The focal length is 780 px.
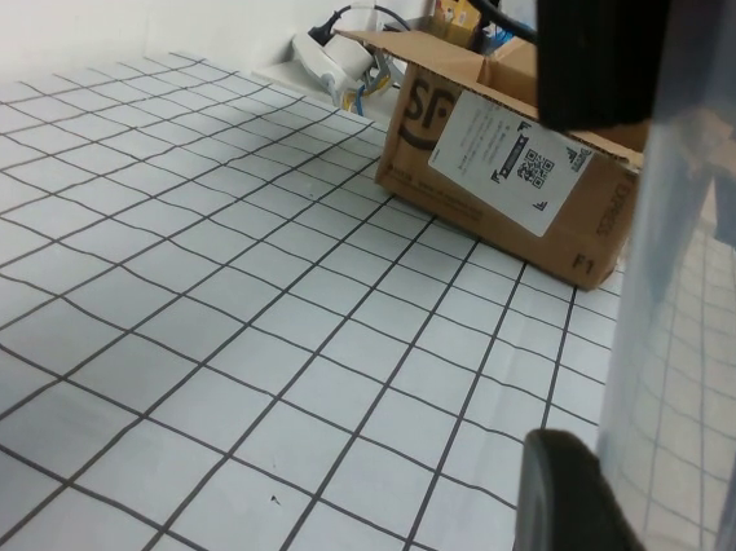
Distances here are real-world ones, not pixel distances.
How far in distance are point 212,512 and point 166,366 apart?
0.292 ft

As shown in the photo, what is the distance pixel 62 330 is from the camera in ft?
1.148

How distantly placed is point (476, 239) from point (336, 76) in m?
0.547

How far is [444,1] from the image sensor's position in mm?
1751

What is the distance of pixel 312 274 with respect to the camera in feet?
1.553

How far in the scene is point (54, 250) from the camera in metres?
0.411

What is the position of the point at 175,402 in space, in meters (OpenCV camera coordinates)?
(-0.081, 0.053, 0.328)

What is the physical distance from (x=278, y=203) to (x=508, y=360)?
20.7 cm

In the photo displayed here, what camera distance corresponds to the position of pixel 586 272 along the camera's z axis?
55.7 cm

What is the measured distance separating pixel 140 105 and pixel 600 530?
2.108 feet

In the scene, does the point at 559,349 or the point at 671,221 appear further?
the point at 559,349

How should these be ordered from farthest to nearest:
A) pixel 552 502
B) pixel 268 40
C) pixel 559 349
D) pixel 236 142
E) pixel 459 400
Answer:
1. pixel 268 40
2. pixel 236 142
3. pixel 559 349
4. pixel 459 400
5. pixel 552 502

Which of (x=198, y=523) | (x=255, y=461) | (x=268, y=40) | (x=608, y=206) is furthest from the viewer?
(x=268, y=40)

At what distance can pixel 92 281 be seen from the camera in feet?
1.292

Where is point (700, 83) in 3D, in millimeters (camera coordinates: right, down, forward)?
(43, -25, 104)

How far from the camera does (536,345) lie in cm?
47.1

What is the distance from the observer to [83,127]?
581 millimetres

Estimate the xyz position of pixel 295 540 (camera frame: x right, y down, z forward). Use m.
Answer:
(-0.026, 0.094, 0.279)

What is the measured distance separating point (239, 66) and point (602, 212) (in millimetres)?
636

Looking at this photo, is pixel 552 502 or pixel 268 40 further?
pixel 268 40

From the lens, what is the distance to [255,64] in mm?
1076

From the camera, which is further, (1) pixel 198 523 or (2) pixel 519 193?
(2) pixel 519 193

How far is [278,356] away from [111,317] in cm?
8.1
